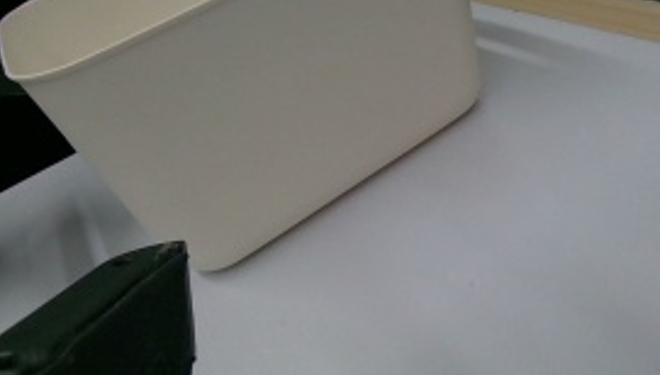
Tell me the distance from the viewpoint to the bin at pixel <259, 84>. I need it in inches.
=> 11.1 in.
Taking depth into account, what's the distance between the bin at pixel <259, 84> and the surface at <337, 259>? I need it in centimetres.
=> 10.7 cm.
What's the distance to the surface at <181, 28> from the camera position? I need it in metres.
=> 0.251 m.
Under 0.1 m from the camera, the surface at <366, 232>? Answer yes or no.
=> No.
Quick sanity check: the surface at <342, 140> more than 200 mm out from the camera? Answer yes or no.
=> Yes.
